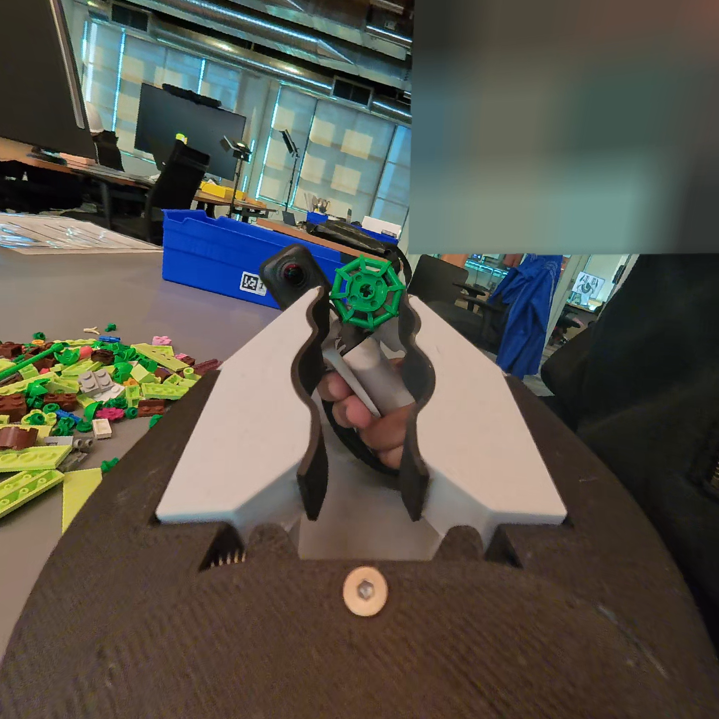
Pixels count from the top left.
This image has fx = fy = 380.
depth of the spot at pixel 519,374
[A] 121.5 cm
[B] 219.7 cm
[B] 219.7 cm

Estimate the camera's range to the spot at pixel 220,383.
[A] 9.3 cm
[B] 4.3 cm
[A] 9.3 cm

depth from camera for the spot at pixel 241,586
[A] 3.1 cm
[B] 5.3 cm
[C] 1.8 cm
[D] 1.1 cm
[B] 5.3 cm

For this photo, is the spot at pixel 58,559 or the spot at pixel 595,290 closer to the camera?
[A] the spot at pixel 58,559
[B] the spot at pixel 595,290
[A] the spot at pixel 58,559

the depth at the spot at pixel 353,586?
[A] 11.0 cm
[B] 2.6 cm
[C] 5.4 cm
[C] 5.4 cm

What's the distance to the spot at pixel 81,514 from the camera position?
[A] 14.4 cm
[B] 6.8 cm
[B] 6.8 cm

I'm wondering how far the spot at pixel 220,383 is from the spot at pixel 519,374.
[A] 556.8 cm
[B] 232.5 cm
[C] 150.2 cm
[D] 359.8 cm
[B] 232.5 cm

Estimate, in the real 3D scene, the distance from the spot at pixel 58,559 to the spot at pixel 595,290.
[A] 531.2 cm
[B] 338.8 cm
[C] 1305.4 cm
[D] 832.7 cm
[A] 531.2 cm

